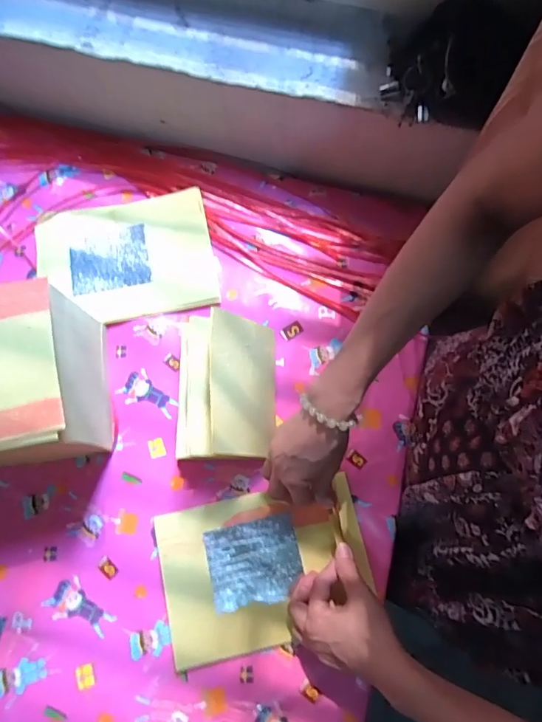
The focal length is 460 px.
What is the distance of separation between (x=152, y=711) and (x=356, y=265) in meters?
0.564

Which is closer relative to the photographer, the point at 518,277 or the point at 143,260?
the point at 518,277

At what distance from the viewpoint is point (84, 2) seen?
569 millimetres

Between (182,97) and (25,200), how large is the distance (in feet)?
0.880

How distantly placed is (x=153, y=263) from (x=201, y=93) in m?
0.218

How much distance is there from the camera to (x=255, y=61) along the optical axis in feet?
1.776

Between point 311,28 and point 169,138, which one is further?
point 169,138

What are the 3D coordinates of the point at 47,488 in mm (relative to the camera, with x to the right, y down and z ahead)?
(-268, 153, 552)

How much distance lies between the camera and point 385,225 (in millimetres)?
620

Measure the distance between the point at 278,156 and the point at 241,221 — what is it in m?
0.106

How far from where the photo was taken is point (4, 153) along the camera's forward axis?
0.664 meters

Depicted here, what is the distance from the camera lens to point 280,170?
66.6 centimetres

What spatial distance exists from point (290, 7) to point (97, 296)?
423 mm

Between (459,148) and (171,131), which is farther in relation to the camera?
(171,131)

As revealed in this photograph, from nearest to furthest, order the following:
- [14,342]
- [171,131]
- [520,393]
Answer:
[520,393] → [14,342] → [171,131]

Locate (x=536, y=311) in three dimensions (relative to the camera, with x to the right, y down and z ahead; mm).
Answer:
(223, -41, 386)

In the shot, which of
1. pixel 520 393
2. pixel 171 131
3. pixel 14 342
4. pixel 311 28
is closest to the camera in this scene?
pixel 520 393

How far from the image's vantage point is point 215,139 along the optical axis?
640mm

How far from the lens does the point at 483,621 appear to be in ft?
1.411

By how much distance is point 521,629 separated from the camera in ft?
1.289

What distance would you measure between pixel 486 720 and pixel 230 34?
723 mm

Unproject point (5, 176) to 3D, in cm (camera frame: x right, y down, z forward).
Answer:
(-37.9, -26.3, 65.6)

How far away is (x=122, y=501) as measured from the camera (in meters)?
0.542
